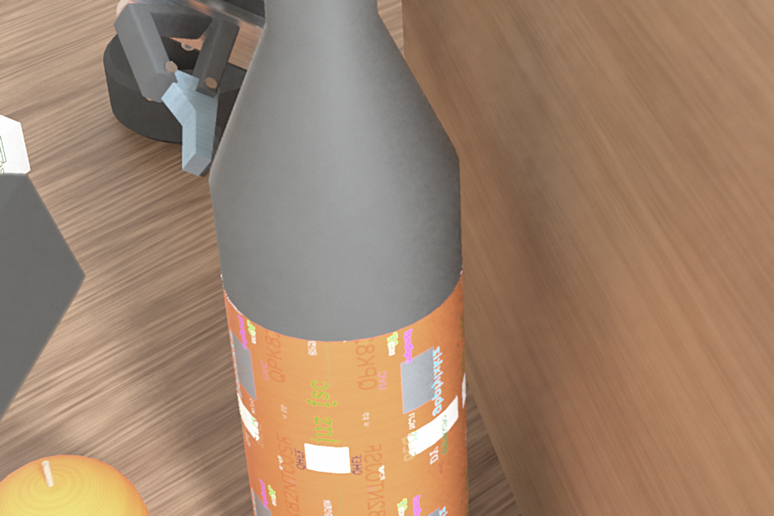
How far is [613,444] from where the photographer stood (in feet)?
1.576

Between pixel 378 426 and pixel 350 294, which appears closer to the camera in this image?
pixel 350 294

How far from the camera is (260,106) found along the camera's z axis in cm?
45.9

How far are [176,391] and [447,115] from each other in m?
0.171

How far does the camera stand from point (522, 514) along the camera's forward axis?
0.626 meters

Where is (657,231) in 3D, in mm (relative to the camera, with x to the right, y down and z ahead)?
(68, -7, 406)

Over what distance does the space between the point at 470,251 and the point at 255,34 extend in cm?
12.4

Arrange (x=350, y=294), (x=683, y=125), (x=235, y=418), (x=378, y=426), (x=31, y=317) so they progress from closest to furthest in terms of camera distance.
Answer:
(x=31, y=317)
(x=683, y=125)
(x=350, y=294)
(x=378, y=426)
(x=235, y=418)

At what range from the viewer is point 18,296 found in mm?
252

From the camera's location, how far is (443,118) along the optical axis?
2.110 feet

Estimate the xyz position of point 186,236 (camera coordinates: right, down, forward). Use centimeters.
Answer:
(-9.7, -1.0, 78.6)

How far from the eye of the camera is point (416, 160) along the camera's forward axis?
1.527ft

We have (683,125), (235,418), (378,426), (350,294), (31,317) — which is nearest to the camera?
(31,317)

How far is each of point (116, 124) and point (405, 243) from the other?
436 millimetres

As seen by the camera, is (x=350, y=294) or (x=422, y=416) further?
(x=422, y=416)

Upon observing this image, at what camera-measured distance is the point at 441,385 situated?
0.511 metres

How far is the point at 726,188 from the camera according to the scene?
1.161 ft

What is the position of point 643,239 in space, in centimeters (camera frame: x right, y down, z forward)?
(6.6, -0.5, 41.8)

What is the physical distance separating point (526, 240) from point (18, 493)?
7.81 inches

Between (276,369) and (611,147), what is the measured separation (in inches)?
5.13

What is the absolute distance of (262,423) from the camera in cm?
51.7

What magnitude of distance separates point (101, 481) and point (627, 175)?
24.6 cm
